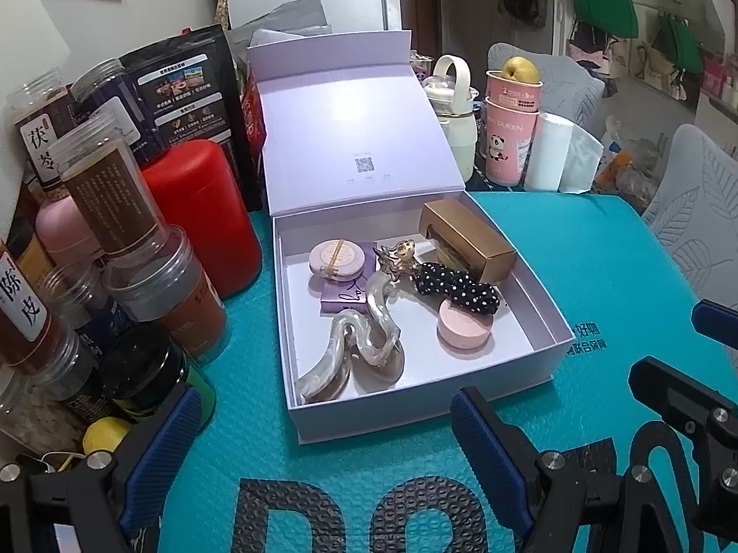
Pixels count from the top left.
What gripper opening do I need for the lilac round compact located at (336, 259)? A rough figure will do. About 55 mm across.
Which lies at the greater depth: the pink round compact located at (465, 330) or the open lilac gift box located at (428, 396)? The pink round compact is the farther one.
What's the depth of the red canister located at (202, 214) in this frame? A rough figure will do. Maybe 298 mm.
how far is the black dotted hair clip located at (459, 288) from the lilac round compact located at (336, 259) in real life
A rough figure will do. About 122 mm, straight-line.
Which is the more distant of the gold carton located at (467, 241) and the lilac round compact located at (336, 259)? The lilac round compact, I'd say.
